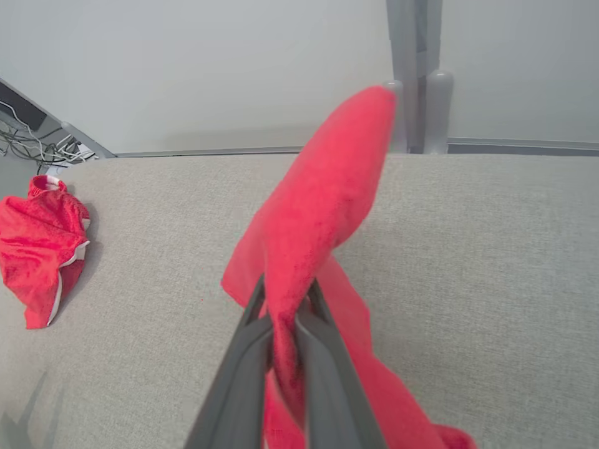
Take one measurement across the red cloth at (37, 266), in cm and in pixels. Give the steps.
True span ≈ 21.1 cm
Opposite edges: (31, 329), (48, 176)
Apparent span = √((48 - 31)² + (329 - 176)²) = 154 px
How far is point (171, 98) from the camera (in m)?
0.563
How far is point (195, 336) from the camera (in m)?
0.292
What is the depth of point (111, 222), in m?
0.416
